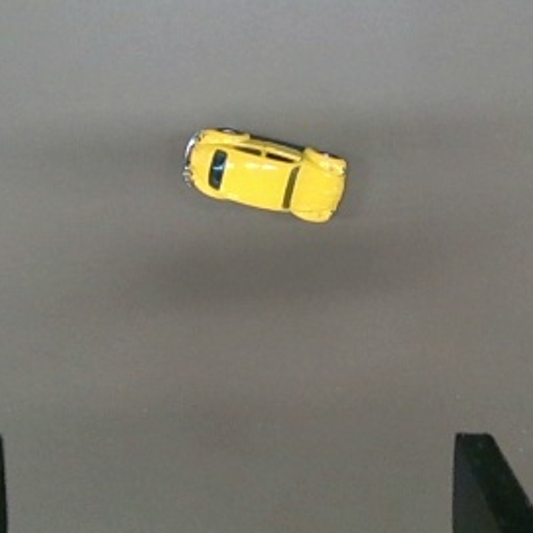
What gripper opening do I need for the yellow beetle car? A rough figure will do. 5 cm
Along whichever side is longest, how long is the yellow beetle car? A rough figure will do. 11 cm
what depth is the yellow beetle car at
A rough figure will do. 50 cm
